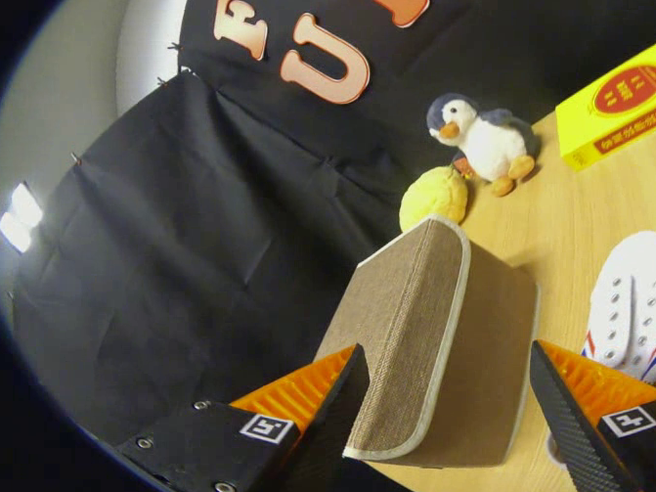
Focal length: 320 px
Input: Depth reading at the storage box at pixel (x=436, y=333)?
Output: approx. 254 millimetres
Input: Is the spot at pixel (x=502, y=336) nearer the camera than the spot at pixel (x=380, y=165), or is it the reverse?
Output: the spot at pixel (x=502, y=336)
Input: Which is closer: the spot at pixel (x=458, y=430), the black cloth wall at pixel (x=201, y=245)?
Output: the spot at pixel (x=458, y=430)
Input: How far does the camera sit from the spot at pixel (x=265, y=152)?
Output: approx. 1203 millimetres
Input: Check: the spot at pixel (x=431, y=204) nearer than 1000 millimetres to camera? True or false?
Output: true
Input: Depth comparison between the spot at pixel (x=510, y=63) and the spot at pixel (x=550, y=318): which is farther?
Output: the spot at pixel (x=510, y=63)
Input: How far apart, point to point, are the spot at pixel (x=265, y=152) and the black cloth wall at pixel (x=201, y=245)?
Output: approx. 466 millimetres
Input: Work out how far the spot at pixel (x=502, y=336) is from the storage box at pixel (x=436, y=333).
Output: approx. 83 millimetres
